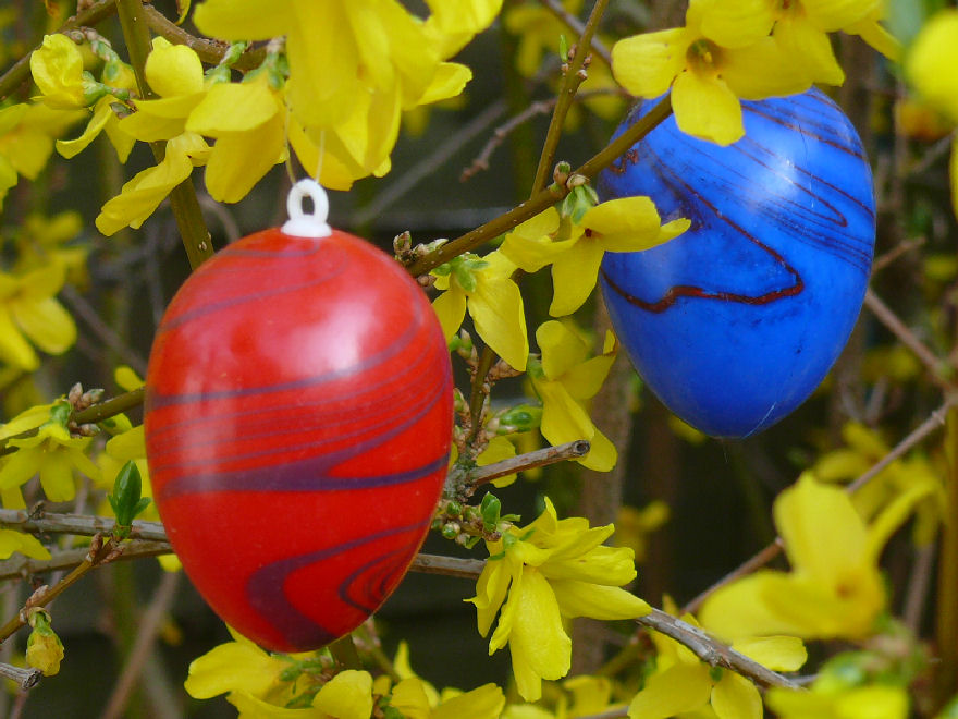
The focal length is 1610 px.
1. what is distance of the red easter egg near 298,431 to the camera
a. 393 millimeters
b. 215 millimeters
b. 215 millimeters
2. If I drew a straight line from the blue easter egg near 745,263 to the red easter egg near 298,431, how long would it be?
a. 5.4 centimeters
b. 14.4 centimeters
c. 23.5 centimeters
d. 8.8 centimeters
d. 8.8 centimeters
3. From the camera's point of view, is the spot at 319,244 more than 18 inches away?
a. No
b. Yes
a. No
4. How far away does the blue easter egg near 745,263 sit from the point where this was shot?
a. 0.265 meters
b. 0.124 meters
a. 0.265 meters
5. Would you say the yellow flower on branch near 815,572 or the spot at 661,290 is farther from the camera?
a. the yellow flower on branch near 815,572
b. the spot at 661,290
b. the spot at 661,290
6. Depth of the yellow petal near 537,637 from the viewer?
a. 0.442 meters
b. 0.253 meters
b. 0.253 meters
